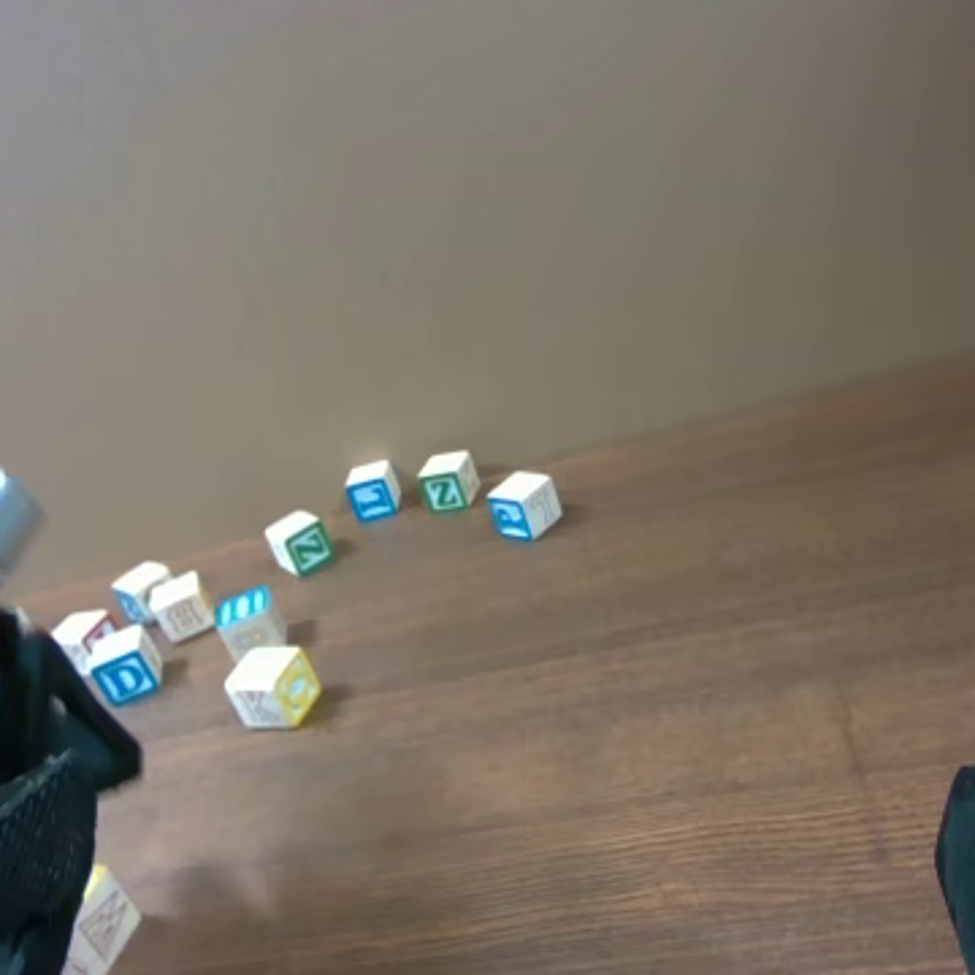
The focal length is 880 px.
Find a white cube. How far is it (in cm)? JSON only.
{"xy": [150, 572], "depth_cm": 59.1}
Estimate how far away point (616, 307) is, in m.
0.592
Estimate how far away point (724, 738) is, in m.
0.348
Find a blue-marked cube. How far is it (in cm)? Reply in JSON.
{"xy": [125, 654], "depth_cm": 49.9}
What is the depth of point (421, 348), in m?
0.610
